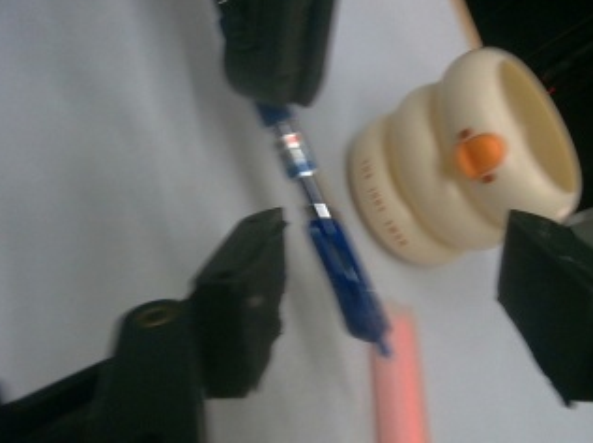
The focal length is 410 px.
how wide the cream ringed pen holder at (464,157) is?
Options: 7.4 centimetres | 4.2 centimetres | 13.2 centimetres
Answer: 13.2 centimetres
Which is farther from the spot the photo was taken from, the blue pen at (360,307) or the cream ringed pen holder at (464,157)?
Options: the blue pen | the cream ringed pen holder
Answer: the cream ringed pen holder
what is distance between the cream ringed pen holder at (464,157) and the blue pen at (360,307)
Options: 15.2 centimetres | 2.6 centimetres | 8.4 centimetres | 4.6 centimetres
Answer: 8.4 centimetres
